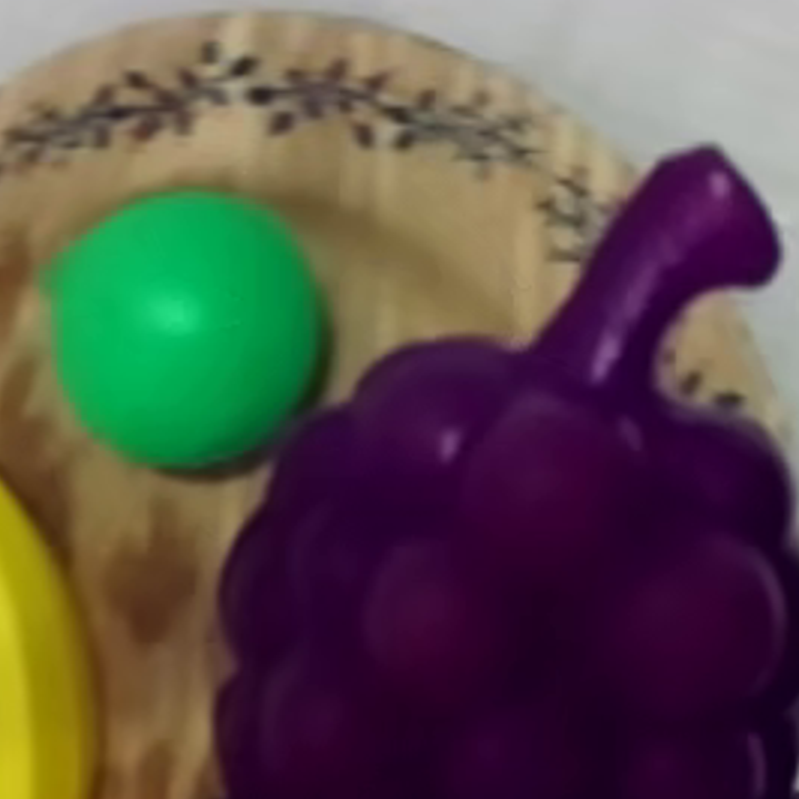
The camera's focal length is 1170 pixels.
What's the camera depth reading for the green fruit @ (187,325), in inches? Answer: 10.3 inches
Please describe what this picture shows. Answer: The picture shows a shiny purple toy bunch of grapes, a smooth green rounded object and part of a yellow object on a round wooden surface decorated with a leafy pattern.
How wide do my fingers need to spread to hold the green fruit @ (187,325), in inches? Answer: 2.7 inches
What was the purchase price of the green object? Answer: The purchase price cannot be determined from the photo.
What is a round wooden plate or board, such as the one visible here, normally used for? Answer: It is normally used for holding or serving food.
